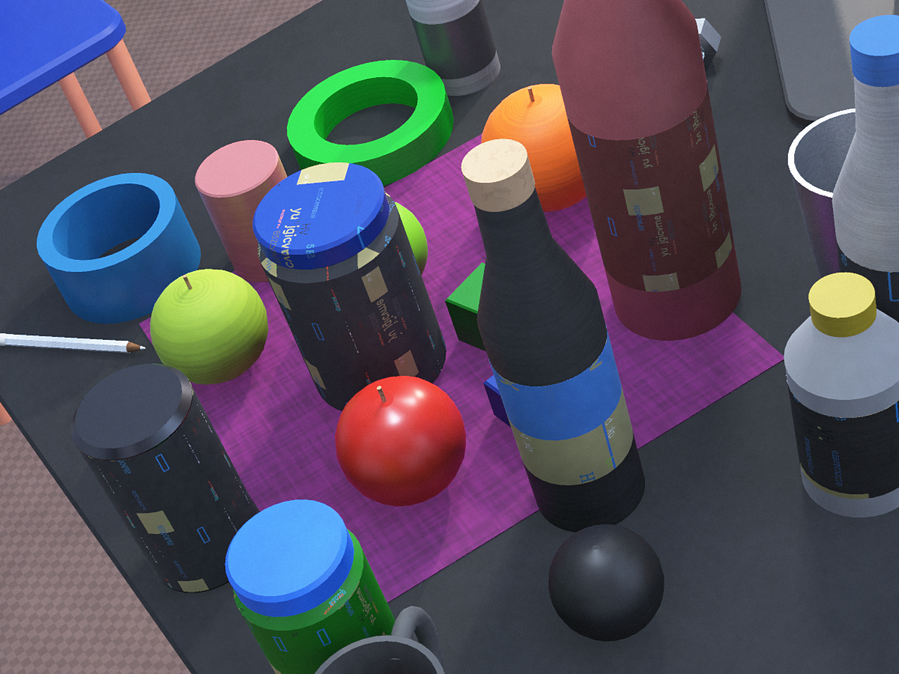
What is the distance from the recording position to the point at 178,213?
1.071 meters

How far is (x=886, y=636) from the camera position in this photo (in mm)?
764

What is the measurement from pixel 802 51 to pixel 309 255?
0.408 metres

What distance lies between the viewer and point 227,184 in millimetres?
1018

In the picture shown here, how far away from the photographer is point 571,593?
0.770 m

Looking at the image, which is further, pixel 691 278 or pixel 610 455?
pixel 691 278

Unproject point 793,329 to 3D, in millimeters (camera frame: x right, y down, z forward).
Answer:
(196, -4, 918)

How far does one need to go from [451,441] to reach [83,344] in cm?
31.2

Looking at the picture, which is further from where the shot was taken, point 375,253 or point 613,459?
point 375,253

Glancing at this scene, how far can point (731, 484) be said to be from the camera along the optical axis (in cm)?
85.1

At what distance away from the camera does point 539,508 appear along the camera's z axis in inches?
34.05

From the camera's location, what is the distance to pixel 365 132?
1.155 m

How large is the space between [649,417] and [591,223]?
0.570 ft

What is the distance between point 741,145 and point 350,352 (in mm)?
309

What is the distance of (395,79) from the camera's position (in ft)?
3.776

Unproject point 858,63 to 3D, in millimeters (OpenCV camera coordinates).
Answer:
(181, -121, 712)

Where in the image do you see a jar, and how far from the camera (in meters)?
(347, 280), 0.872 meters

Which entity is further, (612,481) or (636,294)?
(636,294)
